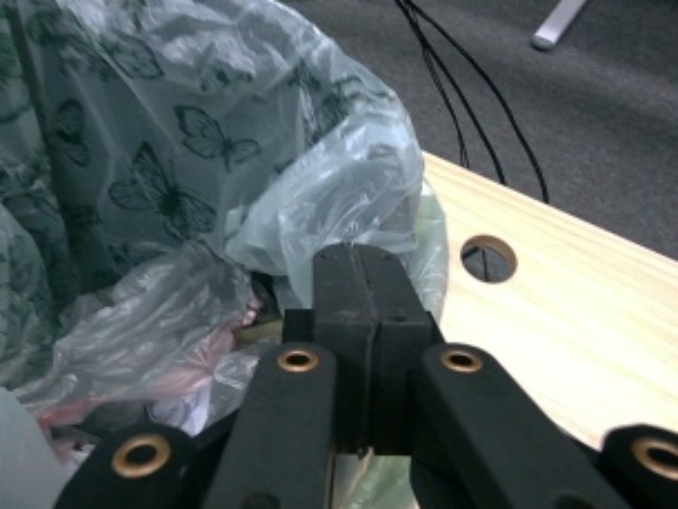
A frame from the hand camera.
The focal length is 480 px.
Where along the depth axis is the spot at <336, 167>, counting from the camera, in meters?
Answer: 0.148 meters.
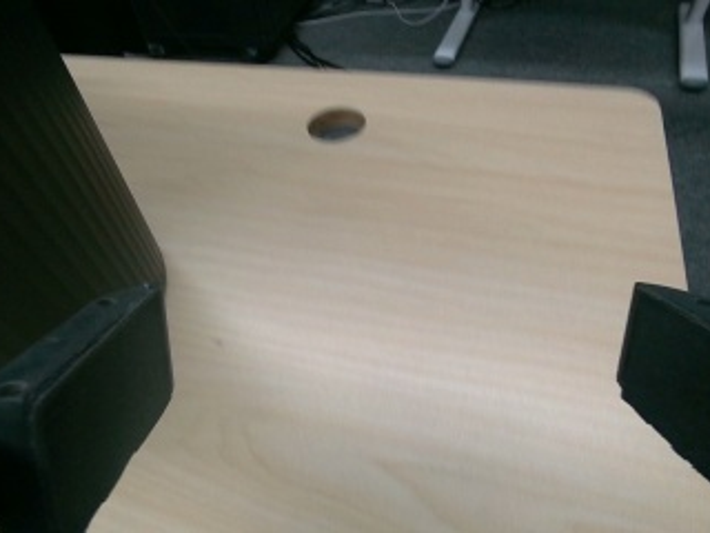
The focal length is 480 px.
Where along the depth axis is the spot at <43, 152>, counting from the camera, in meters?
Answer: 0.197 meters.
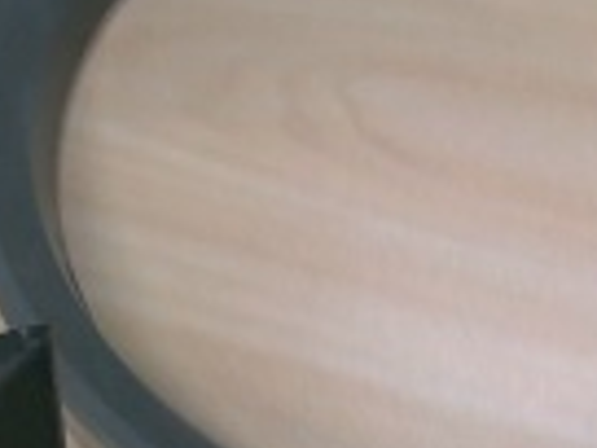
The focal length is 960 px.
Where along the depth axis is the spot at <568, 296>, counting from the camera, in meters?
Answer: 0.174 meters.
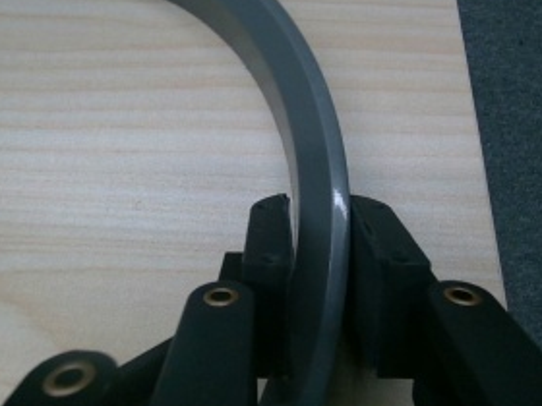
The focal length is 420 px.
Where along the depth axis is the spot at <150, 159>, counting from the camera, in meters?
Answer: 0.131 meters.
